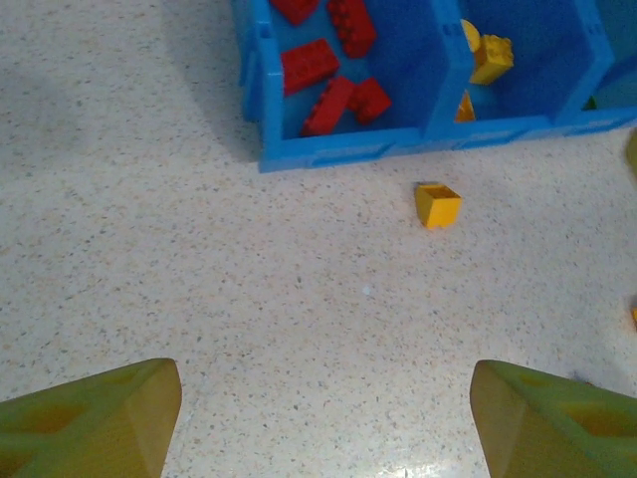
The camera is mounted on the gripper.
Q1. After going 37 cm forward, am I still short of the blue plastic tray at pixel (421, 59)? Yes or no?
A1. no

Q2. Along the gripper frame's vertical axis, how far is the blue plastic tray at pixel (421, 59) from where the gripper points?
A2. up 6.0 cm

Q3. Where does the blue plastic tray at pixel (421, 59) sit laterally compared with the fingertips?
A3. right 7.8 cm

